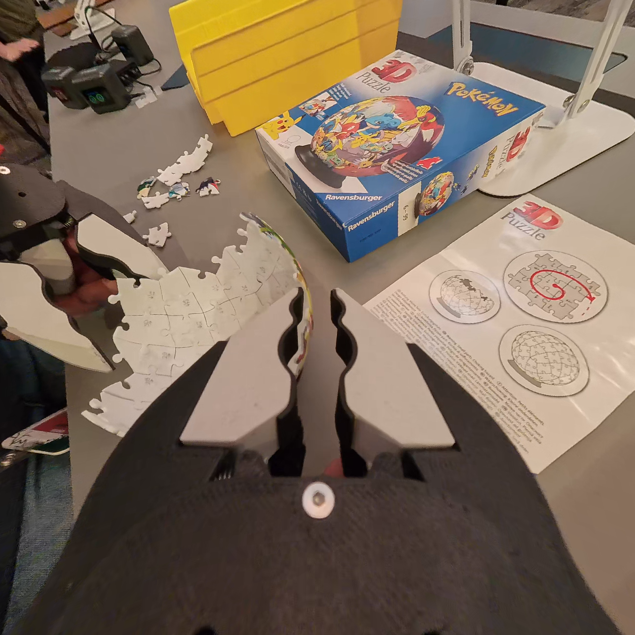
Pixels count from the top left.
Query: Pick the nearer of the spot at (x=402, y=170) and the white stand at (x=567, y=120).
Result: The spot at (x=402, y=170)
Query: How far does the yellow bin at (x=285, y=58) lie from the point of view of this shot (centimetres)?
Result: About 33.6 cm
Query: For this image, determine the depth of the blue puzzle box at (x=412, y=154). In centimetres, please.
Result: About 22.2 cm
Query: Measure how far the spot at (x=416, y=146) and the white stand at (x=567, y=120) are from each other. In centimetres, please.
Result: About 18.1 cm
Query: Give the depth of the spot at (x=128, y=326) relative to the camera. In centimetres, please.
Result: About 18.1 cm
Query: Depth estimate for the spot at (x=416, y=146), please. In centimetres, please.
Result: About 22.5 cm
